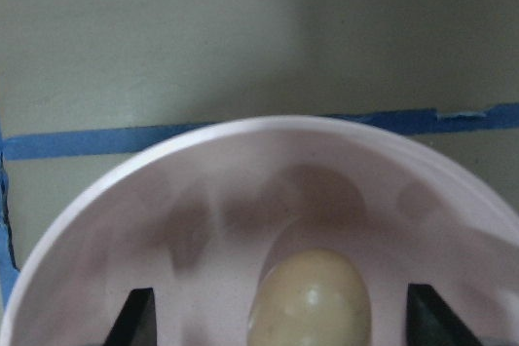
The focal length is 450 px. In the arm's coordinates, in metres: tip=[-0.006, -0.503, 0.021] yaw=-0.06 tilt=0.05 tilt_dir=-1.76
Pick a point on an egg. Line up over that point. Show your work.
Egg: pixel (311, 308)
Going straight down, the gripper lands at: (278, 301)
Error right in the picture ≈ 0.011 m
Error up in the picture ≈ 0.005 m
Picture right, in the arm's axes = (cos(yaw), sin(yaw)) = (cos(-0.06), sin(-0.06)) = (0.998, -0.060)
Picture up, in the arm's axes = (-sin(yaw), cos(yaw)) = (0.060, 0.998)
Move = error right · picture right + error up · picture up = 0.011 · (0.998, -0.060) + 0.005 · (0.060, 0.998) = (0.011, 0.004) m
Goal = tip + move = (-0.006, -0.503) + (0.011, 0.004) = (0.005, -0.499) m
Length of the move = √(0.011² + 0.004²) = 0.012 m
Lined up before the move (within 0.02 m)? 0.012 < 0.02, so yes
